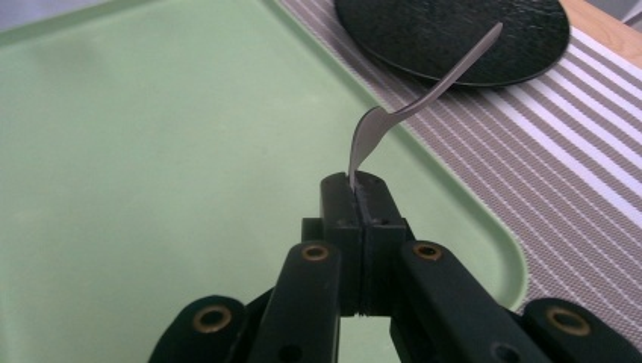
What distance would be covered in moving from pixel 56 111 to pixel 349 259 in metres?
0.264

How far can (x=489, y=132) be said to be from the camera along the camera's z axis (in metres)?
0.247

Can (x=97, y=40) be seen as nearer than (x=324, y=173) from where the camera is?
No

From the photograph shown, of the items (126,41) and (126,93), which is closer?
(126,93)

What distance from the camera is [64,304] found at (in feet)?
0.572

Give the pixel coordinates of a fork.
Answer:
(426, 99)

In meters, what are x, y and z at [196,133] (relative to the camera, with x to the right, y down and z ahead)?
(-0.088, -0.035, 0.234)

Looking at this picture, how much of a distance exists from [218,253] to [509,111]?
0.788 feet

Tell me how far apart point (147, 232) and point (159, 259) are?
20 millimetres

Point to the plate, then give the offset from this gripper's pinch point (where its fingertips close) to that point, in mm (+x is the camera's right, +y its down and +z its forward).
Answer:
[455,29], offset (114, -148, 185)

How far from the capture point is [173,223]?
7.86 inches

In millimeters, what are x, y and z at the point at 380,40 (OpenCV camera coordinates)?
(52, -120, 276)

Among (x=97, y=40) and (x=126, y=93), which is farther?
(x=97, y=40)

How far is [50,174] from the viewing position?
0.213m

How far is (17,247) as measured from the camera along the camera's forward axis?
18.9cm

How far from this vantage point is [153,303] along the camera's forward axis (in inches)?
6.94

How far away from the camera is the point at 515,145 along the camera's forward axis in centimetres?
24.1

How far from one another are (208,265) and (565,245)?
218 millimetres

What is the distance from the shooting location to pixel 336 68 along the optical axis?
0.262 m

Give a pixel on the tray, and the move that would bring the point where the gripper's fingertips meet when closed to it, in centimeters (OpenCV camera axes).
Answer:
(152,152), offset (-12.4, -2.9, 11.2)
